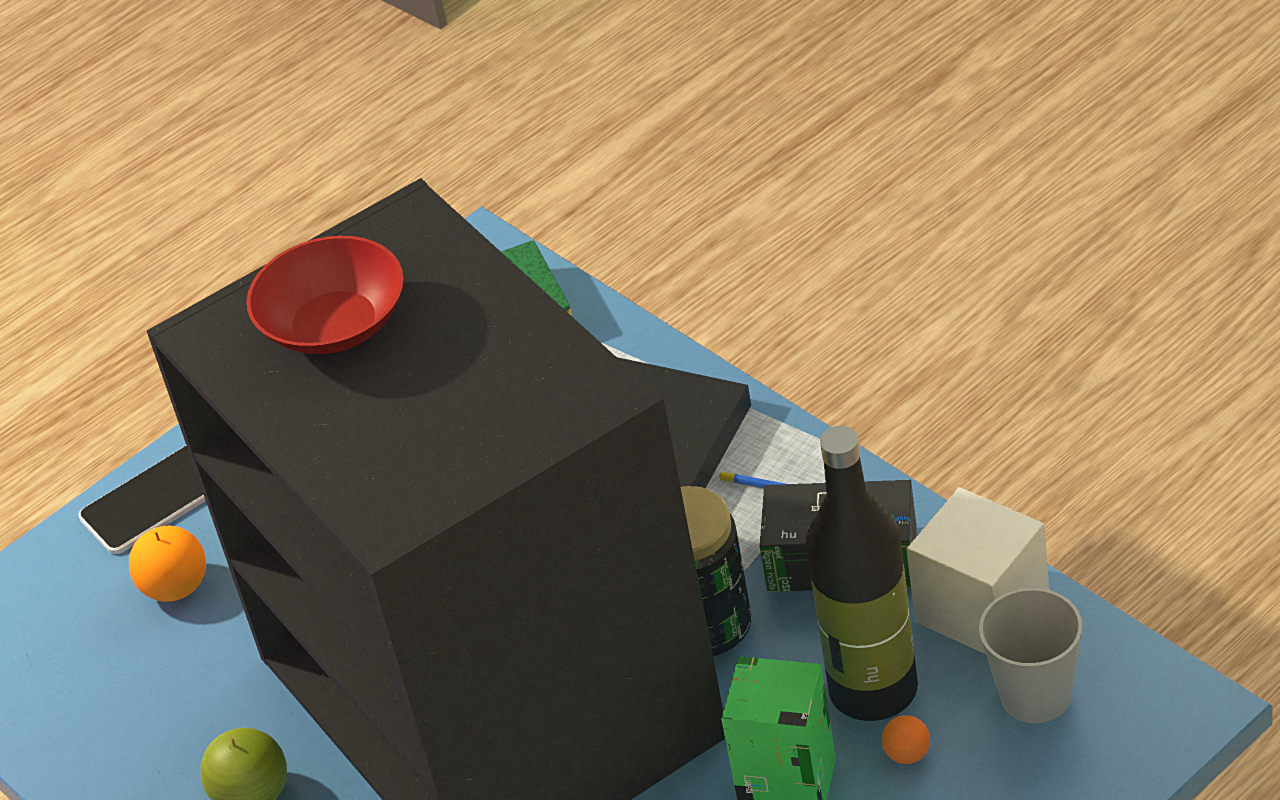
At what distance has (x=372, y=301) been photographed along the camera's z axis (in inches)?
96.76

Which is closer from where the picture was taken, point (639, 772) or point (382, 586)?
point (382, 586)

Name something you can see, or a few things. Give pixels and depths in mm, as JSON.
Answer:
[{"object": "bowl", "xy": [325, 294], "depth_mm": 2473}, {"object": "bottle", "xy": [859, 590], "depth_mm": 2501}]

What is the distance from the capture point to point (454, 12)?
4.392 metres

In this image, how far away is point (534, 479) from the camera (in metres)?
2.306

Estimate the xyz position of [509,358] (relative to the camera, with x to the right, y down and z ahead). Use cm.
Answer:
(-10.0, -3.2, 239.8)

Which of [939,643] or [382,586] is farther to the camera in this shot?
[939,643]

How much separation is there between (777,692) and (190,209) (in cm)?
188.5

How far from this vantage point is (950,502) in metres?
2.648

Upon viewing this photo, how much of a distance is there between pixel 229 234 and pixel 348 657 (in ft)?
5.410

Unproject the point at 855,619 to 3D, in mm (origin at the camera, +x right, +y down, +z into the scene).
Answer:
(174, 177, 2527)

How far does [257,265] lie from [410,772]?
154.7 centimetres

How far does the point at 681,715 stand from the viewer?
8.436 ft

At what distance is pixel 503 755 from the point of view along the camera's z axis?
2461 mm

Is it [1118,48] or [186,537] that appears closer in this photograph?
[186,537]

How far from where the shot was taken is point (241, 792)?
2598 mm

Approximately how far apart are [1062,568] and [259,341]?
1.334 metres

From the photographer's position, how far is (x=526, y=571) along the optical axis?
235.7 centimetres
